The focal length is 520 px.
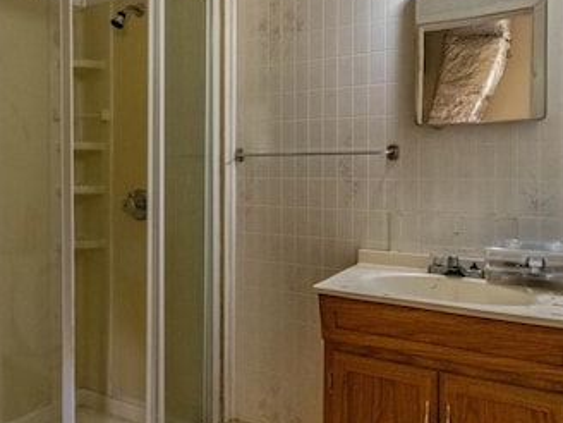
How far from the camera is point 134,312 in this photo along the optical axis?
2016mm

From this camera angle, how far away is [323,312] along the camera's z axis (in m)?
1.55

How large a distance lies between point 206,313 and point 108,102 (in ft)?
3.05

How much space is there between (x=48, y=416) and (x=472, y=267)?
1.47 m

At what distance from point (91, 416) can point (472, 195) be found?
64.8 inches

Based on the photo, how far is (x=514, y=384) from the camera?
1367 millimetres

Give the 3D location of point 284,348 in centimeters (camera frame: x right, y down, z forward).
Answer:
(0, 53, 207)

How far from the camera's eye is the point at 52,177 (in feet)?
5.33

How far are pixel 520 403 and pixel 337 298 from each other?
49 cm

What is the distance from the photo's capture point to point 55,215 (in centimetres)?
160

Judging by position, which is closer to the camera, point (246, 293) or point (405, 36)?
point (405, 36)

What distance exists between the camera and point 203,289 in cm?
209

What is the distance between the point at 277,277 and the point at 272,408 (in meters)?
0.52

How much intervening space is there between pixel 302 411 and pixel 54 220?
3.87 feet

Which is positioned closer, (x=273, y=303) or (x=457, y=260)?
(x=457, y=260)

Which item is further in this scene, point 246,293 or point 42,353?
point 246,293

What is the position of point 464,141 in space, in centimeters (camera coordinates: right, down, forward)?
(58, -23, 177)

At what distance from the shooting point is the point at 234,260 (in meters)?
2.13

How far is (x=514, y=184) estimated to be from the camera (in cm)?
172

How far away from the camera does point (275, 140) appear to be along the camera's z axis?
6.67 feet

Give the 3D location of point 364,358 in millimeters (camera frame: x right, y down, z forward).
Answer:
(220, 403, 1514)
